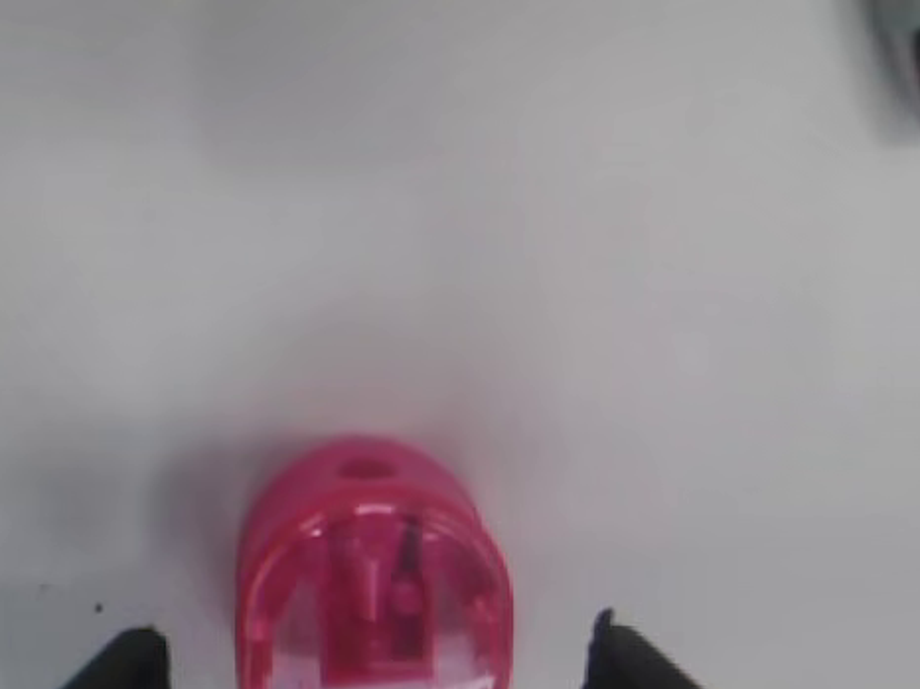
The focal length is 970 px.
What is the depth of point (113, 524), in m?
0.13
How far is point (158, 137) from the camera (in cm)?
11.5
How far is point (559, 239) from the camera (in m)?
0.12
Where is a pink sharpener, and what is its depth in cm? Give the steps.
Location: (372, 593)
Edge pixels: (235, 591), (512, 591)
Size in the image = 512 − 235 = 277 px
True size ≈ 3.5 cm
Depth = focal length × true size / size in the image = 970 × 3.5 / 277 = 12.3 cm
